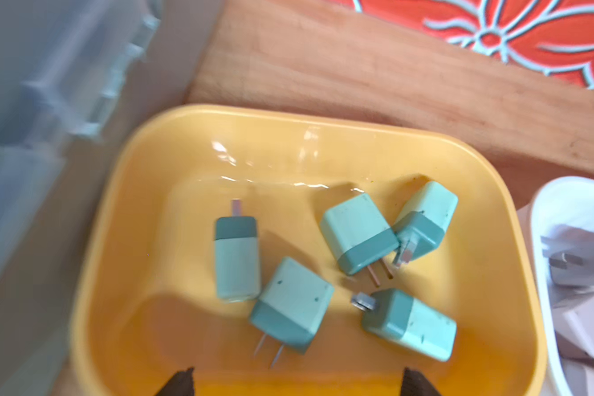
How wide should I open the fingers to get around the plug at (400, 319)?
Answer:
1 inch
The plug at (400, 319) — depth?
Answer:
7 inches
